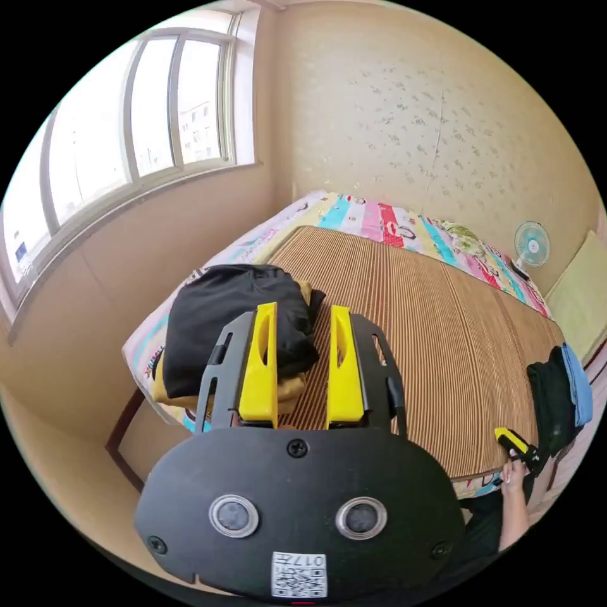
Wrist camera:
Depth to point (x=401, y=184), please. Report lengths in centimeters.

Approximately 113.8 cm

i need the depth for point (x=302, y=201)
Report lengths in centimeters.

Approximately 117.3 cm

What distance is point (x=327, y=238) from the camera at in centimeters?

Approximately 77.8 cm

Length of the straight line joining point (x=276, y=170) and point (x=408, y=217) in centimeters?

Approximately 129.8 cm

